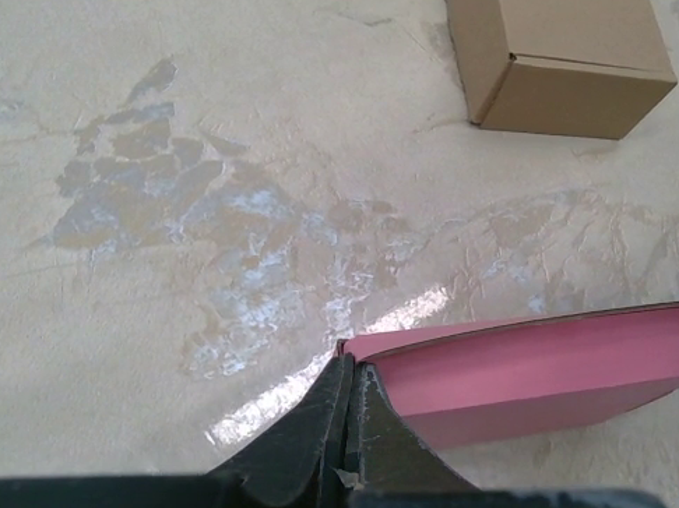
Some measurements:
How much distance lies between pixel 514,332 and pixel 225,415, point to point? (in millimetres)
125 mm
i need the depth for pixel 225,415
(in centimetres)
22.4 cm
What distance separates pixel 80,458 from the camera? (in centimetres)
21.2 cm
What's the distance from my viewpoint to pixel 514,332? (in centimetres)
16.4 cm
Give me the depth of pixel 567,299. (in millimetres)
265 mm
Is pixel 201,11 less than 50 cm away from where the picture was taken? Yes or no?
yes
